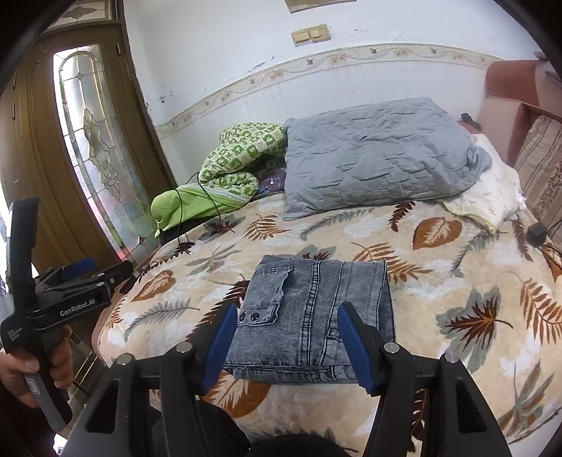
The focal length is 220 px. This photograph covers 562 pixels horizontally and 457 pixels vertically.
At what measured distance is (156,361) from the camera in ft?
0.23

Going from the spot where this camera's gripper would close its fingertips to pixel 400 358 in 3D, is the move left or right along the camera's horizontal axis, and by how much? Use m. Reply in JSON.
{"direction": "right", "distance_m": 0.045}

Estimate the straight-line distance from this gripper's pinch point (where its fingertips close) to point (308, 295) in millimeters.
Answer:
182

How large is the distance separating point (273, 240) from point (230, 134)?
680mm

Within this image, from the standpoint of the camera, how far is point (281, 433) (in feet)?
0.70

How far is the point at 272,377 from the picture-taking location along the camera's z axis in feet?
0.79

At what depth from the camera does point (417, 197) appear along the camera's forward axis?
51.7cm

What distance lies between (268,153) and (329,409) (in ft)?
2.73

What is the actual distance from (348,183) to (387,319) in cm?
40.6

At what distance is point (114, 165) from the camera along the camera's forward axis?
33.13 inches

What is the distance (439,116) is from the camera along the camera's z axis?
1.520 ft

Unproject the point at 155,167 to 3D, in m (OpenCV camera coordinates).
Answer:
(-0.808, -0.501, 1.110)

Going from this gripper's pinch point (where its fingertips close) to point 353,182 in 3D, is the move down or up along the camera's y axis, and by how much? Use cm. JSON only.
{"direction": "up", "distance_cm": 21.7}

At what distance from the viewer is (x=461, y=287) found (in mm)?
272

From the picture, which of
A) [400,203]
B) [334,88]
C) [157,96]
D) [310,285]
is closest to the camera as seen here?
[310,285]

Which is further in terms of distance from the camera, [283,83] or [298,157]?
[283,83]

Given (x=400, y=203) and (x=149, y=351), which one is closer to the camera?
(x=149, y=351)

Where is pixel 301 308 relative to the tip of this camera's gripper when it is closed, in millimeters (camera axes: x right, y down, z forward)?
(22, 47, 162)

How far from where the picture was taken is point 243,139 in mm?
824

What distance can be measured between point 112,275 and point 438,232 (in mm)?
596

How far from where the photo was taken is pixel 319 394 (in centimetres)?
23.2

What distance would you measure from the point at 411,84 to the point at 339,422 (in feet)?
3.81

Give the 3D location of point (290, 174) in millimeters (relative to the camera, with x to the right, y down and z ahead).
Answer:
(19, -236, 665)

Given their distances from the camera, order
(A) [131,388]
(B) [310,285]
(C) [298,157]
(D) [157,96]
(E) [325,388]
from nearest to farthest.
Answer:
(A) [131,388]
(E) [325,388]
(B) [310,285]
(C) [298,157]
(D) [157,96]

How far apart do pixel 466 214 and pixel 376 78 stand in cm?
72.8

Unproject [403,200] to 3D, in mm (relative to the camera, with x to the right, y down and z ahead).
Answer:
(342, -136, 544)
